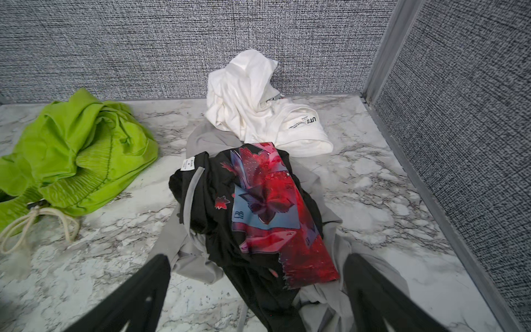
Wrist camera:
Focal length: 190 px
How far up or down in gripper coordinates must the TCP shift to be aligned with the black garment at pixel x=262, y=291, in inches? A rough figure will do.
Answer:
Down by 6 in.
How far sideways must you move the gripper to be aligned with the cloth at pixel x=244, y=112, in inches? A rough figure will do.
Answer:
Left by 1 in.
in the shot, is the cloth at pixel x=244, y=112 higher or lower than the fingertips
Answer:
Higher.
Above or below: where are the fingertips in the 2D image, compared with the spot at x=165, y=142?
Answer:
Below.
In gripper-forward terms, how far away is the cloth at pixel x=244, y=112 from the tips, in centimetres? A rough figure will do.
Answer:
33 cm.
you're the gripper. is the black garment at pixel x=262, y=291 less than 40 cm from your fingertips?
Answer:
Yes.
